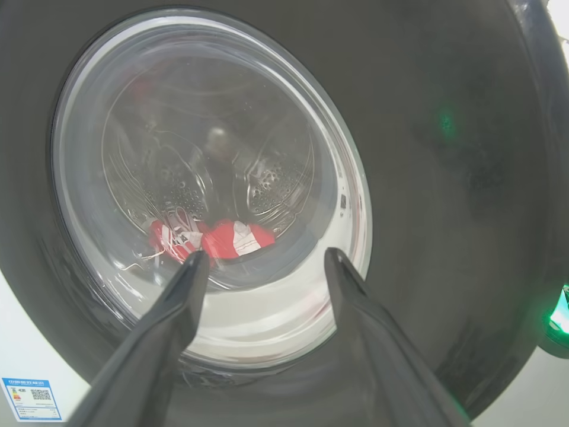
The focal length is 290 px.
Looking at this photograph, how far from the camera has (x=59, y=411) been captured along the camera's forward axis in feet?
1.47

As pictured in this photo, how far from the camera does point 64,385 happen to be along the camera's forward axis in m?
0.43

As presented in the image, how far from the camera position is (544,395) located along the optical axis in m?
0.72

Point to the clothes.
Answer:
(220,236)

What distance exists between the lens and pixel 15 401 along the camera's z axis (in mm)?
423
